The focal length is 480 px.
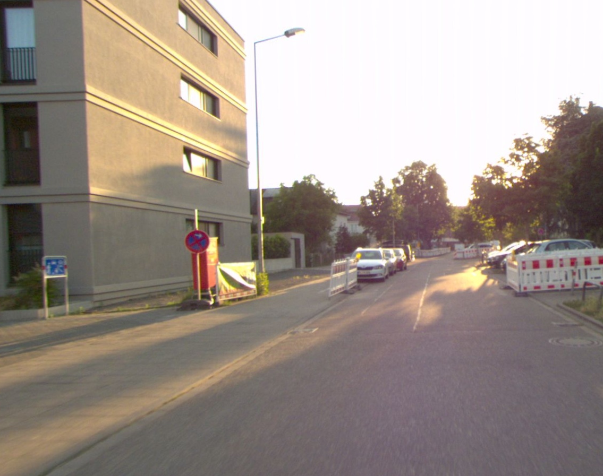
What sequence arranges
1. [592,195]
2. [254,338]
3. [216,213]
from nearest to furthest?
[254,338] < [216,213] < [592,195]

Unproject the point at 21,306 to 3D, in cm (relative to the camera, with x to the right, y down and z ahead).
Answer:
(-687, 183, 1491)

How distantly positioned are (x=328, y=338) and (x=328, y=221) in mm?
39284

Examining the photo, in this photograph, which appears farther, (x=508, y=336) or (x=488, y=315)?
(x=488, y=315)

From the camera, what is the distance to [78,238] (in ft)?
52.0

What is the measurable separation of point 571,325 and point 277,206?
40910 mm

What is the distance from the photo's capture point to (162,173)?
19.5 metres

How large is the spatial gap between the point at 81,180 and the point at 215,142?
28.3ft

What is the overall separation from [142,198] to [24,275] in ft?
13.0

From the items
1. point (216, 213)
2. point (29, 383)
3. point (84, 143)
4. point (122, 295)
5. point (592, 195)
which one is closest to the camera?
point (29, 383)

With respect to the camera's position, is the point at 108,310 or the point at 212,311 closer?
the point at 212,311

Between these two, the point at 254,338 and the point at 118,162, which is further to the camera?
the point at 118,162

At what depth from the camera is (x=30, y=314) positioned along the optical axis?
46.9 ft

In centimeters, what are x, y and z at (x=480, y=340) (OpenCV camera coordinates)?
(297, 170, 750)

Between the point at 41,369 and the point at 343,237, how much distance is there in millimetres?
47305

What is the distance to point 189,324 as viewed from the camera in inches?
459

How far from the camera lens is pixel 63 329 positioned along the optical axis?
1250cm

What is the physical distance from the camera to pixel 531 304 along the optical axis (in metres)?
11.3

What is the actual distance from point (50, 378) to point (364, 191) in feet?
127

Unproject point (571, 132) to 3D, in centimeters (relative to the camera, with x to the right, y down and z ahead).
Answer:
(2794, -1105, 4502)

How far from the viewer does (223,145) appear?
24.5 m

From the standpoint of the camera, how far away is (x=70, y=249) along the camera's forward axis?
15.9 meters

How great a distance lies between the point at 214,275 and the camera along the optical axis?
44.6 feet
